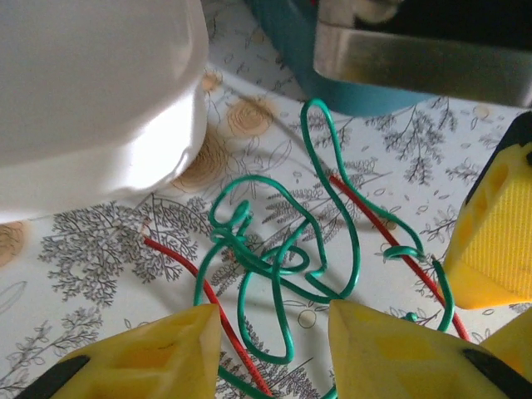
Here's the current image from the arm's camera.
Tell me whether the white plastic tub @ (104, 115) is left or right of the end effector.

left

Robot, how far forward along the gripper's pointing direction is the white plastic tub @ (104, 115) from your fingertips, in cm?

12.1

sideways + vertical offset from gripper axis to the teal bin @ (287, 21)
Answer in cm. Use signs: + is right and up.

0.7, 8.2

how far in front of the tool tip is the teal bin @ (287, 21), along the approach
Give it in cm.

10.8

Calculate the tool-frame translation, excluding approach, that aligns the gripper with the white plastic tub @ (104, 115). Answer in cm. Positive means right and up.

-9.8, 3.4

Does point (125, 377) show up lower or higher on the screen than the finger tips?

lower

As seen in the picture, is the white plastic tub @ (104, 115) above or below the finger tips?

above

